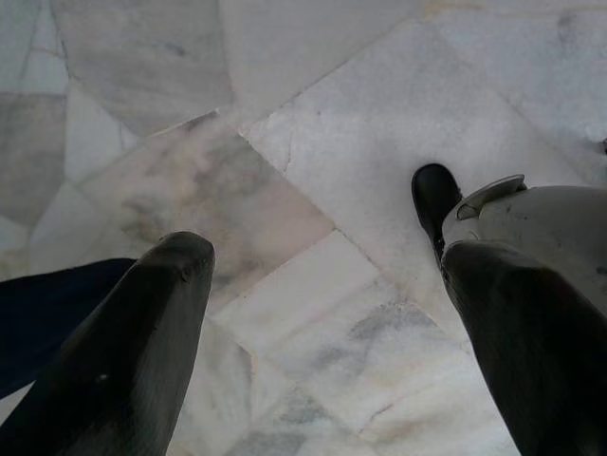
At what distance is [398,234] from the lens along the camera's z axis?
63.6 centimetres

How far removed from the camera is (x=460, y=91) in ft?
1.903

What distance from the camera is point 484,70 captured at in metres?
0.569

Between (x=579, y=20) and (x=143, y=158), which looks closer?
(x=579, y=20)

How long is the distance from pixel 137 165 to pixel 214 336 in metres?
0.356

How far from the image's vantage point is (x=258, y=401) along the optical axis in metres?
0.757

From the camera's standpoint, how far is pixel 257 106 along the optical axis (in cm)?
64.0

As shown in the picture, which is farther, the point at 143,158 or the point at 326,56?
the point at 143,158

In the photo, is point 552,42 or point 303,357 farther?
point 303,357

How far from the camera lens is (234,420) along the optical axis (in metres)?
0.779

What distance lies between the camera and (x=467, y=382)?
665mm

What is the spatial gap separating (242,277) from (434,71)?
47.4cm

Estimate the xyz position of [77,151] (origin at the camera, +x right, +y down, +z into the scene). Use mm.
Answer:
(-441, -145, 735)

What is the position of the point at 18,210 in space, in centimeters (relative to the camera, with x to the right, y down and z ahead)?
(-61.1, -3.4, 81.0)

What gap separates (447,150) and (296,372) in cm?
48.1

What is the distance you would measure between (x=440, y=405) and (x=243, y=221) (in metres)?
0.484

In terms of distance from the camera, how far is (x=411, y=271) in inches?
25.34

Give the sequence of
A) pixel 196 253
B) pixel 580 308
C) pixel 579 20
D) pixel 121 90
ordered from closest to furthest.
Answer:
1. pixel 580 308
2. pixel 196 253
3. pixel 579 20
4. pixel 121 90

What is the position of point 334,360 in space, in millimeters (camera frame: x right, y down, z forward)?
(53, 247, 705)

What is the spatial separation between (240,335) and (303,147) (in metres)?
0.374

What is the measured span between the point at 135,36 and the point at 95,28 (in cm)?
8.1

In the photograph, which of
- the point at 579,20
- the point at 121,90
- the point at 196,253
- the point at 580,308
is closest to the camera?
the point at 580,308

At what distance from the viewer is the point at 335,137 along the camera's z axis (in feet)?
2.051
